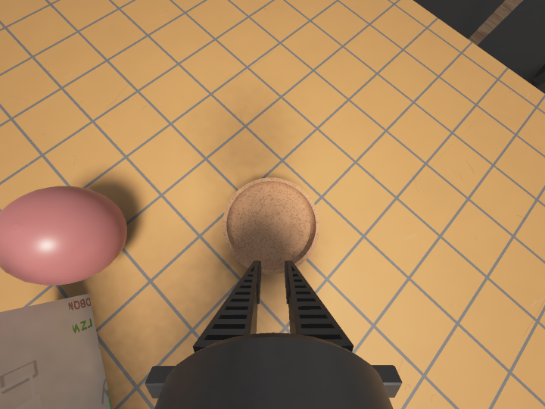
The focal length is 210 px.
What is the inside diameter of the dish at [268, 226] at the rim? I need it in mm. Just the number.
76

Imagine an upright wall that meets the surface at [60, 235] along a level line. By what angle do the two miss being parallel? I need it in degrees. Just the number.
53

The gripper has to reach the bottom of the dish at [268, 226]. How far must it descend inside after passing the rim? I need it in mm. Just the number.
9

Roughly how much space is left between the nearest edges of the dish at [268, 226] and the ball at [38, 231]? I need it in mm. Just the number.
71

